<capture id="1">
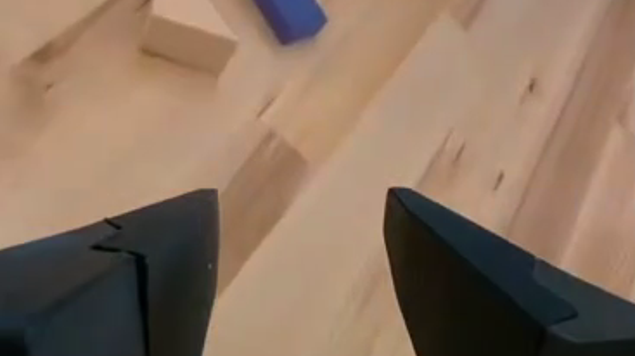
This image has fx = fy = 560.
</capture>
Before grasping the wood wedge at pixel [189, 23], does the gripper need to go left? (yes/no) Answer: Yes
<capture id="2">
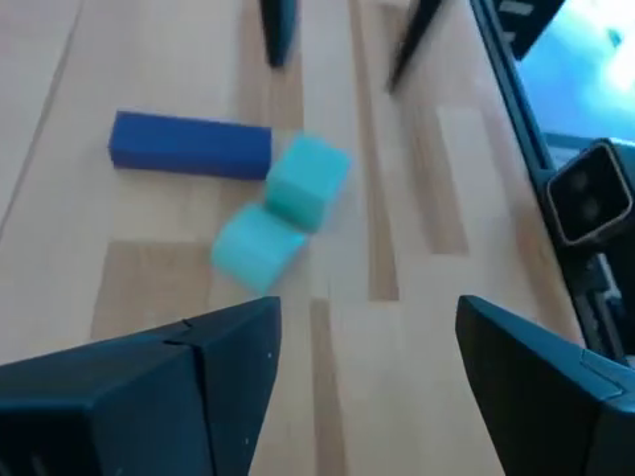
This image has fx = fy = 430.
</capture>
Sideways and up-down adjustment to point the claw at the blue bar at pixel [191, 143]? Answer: Needs 80 millimetres left and 29 millimetres up to point at the blue bar at pixel [191, 143].
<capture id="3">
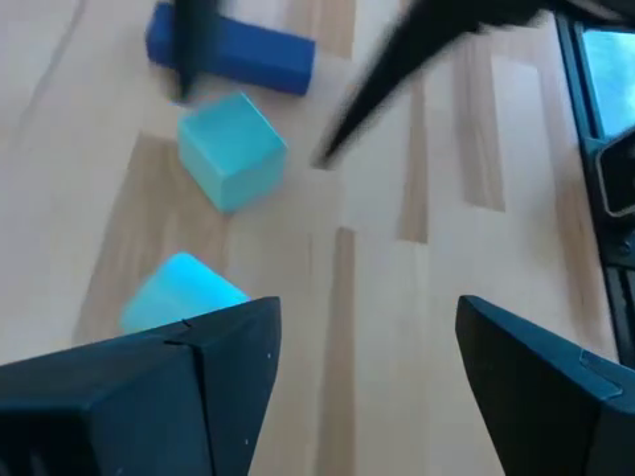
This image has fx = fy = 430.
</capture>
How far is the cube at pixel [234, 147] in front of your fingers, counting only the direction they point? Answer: About 71 millimetres along the axis.
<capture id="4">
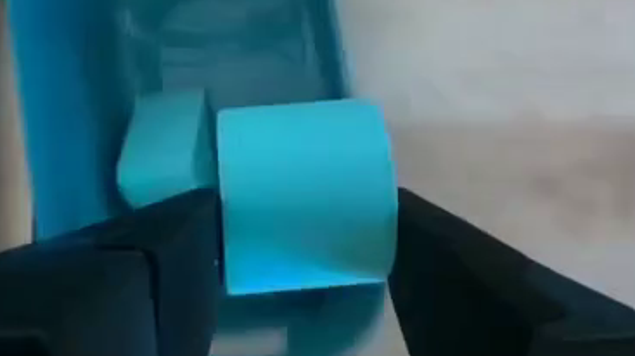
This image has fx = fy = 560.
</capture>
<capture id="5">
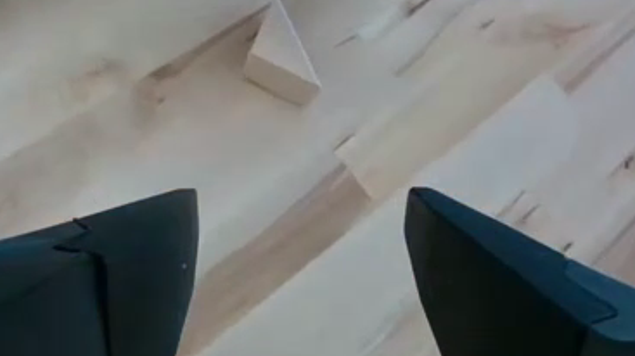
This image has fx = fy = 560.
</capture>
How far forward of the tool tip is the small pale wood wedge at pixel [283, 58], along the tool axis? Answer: About 191 millimetres.
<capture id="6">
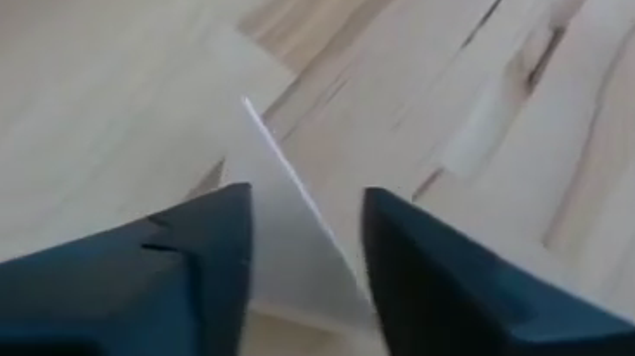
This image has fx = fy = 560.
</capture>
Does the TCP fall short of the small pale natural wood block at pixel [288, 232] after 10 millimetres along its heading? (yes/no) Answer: Yes
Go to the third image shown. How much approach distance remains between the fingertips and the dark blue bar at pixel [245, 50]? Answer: 125 millimetres along the approach axis.
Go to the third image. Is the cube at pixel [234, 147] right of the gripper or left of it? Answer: Left, I think.
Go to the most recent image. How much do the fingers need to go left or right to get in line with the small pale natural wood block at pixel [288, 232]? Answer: About 1 millimetre left.
